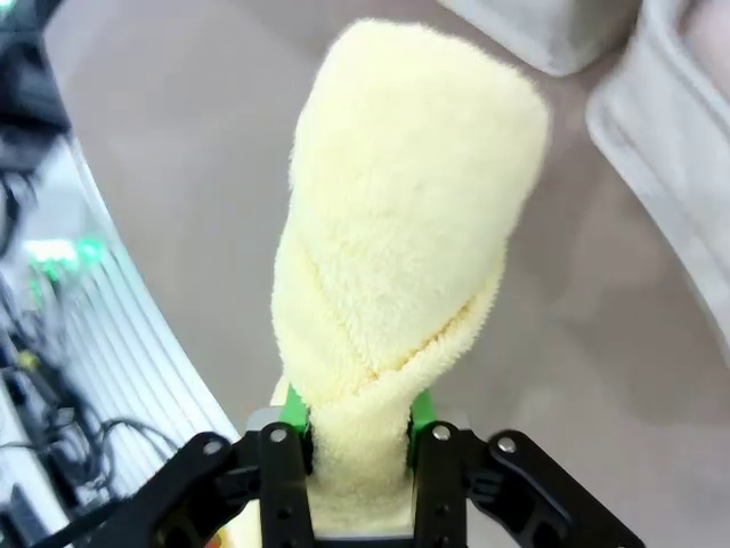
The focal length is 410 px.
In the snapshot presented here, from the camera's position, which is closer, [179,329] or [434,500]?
[434,500]

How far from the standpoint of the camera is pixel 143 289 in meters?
0.495

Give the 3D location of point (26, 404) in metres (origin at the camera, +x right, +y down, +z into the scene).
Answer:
(-0.635, 0.229, 0.560)

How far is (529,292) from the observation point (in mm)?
240

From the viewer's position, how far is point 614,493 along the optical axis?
225 millimetres

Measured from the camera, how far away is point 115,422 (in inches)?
20.05

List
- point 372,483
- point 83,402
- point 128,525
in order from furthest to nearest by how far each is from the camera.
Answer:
point 83,402
point 372,483
point 128,525

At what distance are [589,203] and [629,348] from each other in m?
0.095

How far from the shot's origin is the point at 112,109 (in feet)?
1.077

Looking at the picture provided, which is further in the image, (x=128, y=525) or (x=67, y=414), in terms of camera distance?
(x=67, y=414)

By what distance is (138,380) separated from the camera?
49.9 centimetres

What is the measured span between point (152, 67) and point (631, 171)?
0.399 metres

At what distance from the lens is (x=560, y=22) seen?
0.545 feet

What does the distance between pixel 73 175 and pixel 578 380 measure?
70.4cm

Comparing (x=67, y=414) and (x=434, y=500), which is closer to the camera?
(x=434, y=500)

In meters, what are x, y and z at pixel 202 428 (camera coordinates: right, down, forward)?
(-0.206, 0.184, 0.471)

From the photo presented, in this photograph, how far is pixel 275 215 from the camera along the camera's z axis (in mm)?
282

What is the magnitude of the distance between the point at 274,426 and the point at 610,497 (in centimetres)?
25.6

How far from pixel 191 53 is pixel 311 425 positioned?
0.338 meters

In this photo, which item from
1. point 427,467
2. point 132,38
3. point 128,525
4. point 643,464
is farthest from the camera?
point 132,38

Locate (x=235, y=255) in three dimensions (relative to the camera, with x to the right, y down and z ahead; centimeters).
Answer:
(-9.5, -2.0, 29.0)

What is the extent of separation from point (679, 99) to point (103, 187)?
43.2 cm

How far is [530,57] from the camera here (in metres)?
0.222
